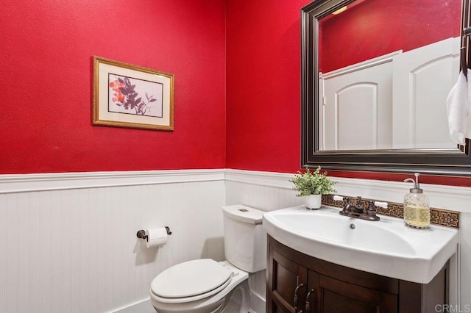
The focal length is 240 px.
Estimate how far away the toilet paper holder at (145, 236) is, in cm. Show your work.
Edges: (136, 236), (171, 231)
Physical span ≈ 24.2 cm
Span in pixels = √((171 - 136)² + (236 - 231)²) = 35 px
Depth = focal length · physical span / span in pixels = 240 · 24.2 / 35 = 165.9 cm
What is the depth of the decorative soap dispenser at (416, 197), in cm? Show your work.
Edges: (416, 172), (416, 228)
Physical span ≈ 21.2 cm
Span in pixels = 228 - 172 = 56 px
Depth = focal length · physical span / span in pixels = 240 · 21.2 / 56 = 90.9 cm
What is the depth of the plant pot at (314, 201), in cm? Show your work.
Edges: (304, 201), (321, 201)
Physical span ≈ 8.9 cm
Span in pixels = 321 - 304 = 17 px
Depth = focal length · physical span / span in pixels = 240 · 8.9 / 17 = 125.6 cm
